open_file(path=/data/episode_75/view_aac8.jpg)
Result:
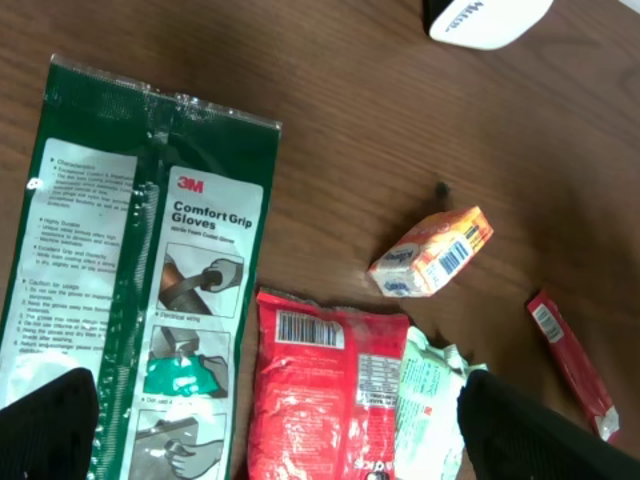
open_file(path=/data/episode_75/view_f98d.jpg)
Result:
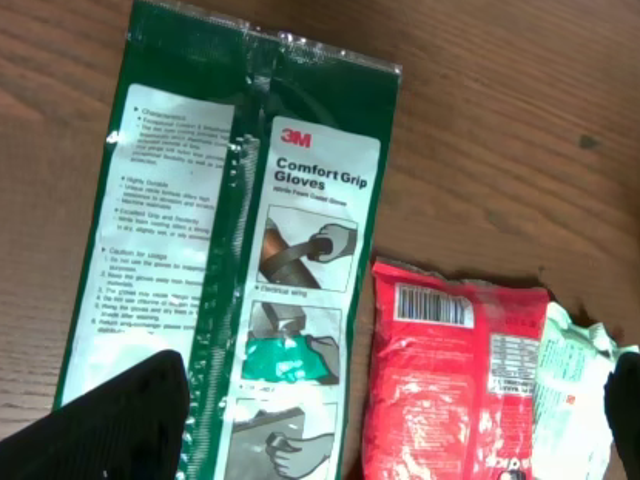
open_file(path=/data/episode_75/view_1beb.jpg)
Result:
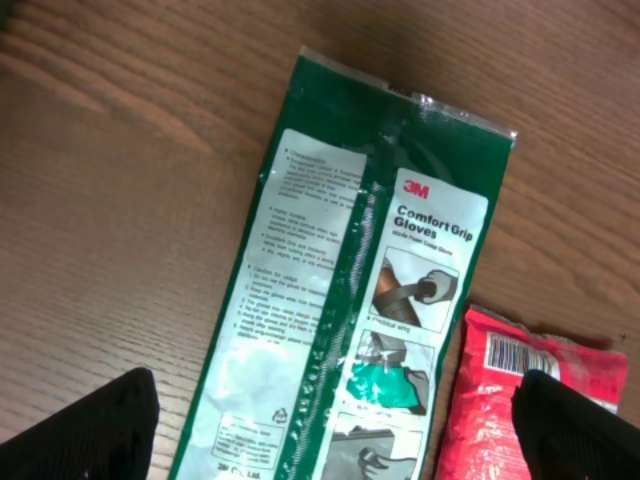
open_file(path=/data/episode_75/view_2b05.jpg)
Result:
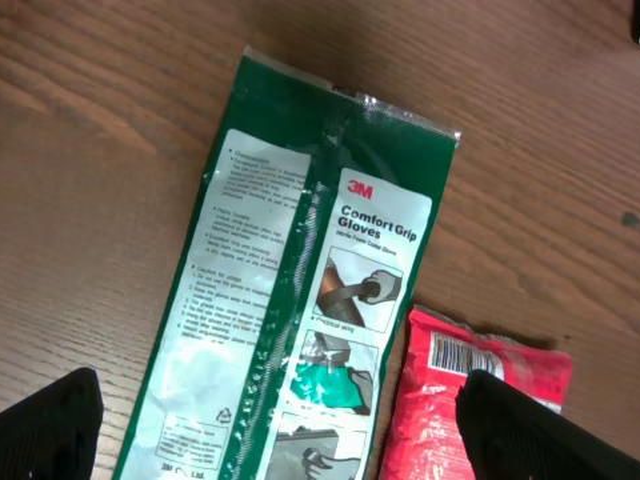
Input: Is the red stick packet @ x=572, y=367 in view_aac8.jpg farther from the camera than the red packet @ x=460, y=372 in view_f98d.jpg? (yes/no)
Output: Yes
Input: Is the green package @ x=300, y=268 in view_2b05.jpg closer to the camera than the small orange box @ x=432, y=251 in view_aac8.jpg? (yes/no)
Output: Yes
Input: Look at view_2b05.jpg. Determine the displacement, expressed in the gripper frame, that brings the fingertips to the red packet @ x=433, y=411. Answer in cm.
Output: 8.7 to the right, 11.6 down and 10.2 forward
